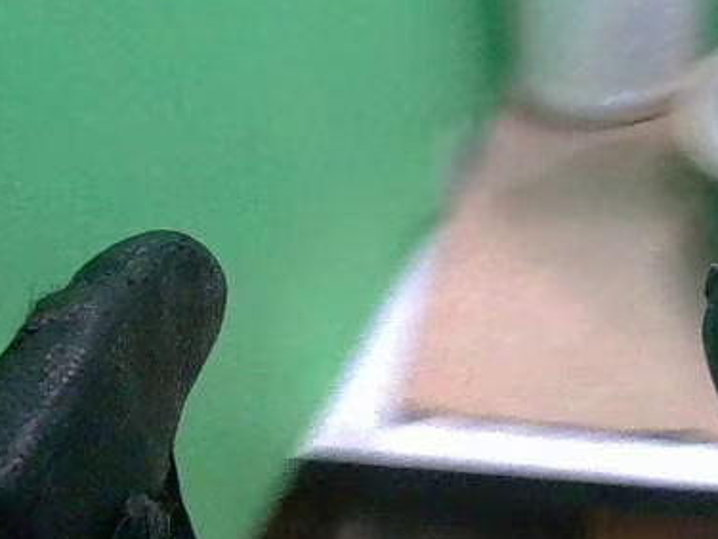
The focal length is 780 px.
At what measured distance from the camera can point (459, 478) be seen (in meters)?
0.270

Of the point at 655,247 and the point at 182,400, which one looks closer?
the point at 182,400

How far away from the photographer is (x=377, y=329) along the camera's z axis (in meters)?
0.322

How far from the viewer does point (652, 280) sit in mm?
310

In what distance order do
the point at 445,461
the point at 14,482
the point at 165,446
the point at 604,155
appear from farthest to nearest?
the point at 604,155 > the point at 445,461 > the point at 165,446 > the point at 14,482

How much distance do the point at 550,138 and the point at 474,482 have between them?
0.210 metres

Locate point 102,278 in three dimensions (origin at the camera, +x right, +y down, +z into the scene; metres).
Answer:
(-0.026, 0.001, 0.082)

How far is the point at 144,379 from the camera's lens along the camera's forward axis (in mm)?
79

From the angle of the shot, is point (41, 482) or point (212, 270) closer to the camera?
point (41, 482)

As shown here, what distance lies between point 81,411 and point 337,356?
9.02 inches

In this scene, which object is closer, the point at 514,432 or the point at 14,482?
the point at 14,482

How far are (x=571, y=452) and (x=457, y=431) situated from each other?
40 millimetres

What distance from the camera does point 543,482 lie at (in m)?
0.261

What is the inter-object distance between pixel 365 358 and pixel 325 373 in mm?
27

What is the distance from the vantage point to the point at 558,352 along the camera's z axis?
0.960ft

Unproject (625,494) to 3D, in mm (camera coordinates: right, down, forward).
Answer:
(86, 72, 253)

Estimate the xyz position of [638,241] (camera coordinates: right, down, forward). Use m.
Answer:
(0.120, -0.012, 0.330)

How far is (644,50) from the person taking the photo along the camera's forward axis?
393 millimetres

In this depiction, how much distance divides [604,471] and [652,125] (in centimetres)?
21.2

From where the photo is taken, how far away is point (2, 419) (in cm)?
6.5

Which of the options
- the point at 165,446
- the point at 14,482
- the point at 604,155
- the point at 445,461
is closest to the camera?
the point at 14,482

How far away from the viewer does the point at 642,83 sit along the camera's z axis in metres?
0.400
